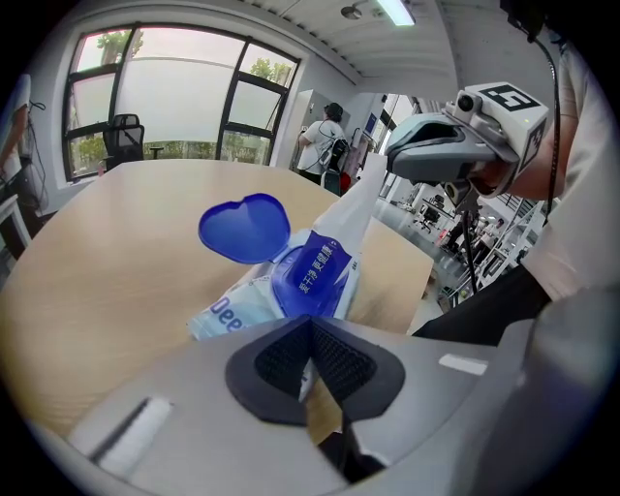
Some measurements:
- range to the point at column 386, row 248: 0.409 meters.
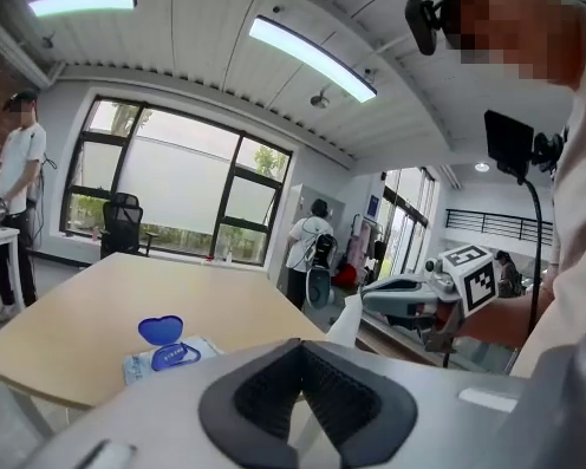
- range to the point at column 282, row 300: 0.935 meters.
